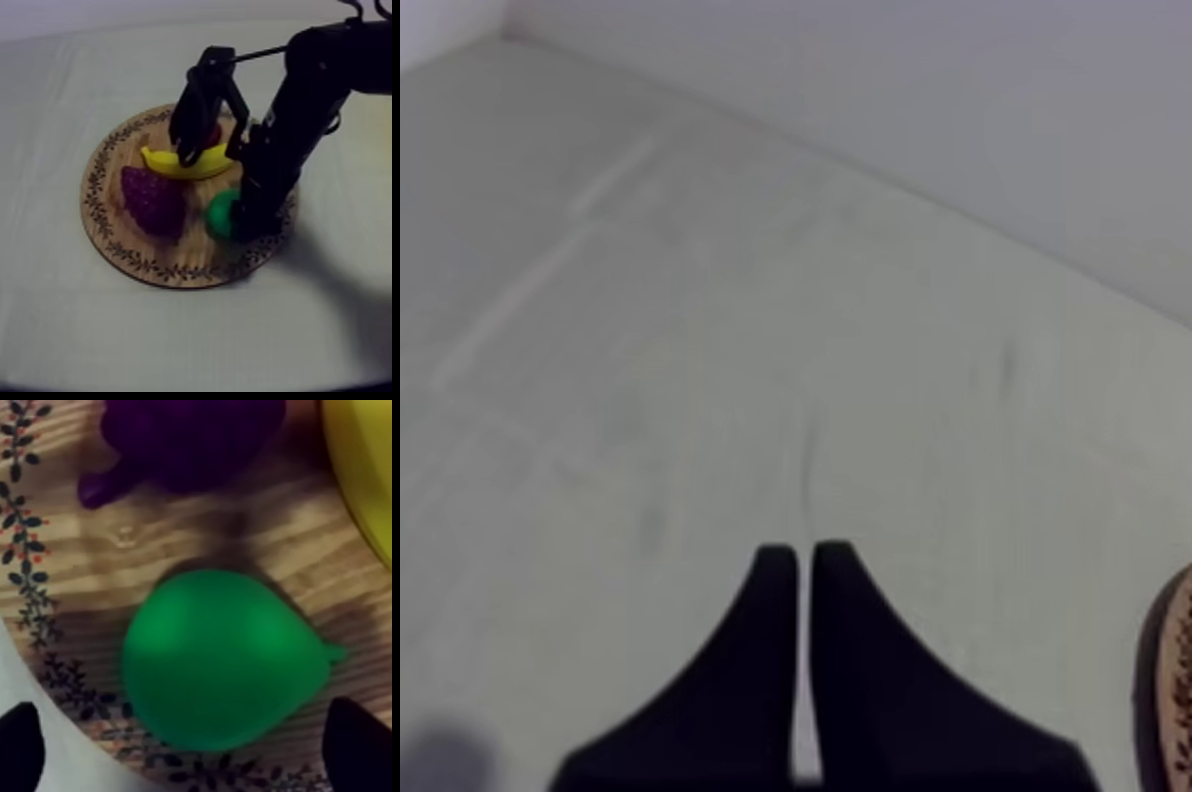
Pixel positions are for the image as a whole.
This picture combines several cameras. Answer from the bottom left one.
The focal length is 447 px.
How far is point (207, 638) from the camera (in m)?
0.138
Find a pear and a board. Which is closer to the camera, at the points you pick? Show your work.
Pear: at (216, 658), depth ≈ 13.9 cm
Board: at (79, 549), depth ≈ 18.2 cm
Compare the depths: 13.9 < 18.2
Closer: pear
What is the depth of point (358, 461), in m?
0.147
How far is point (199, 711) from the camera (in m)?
0.143
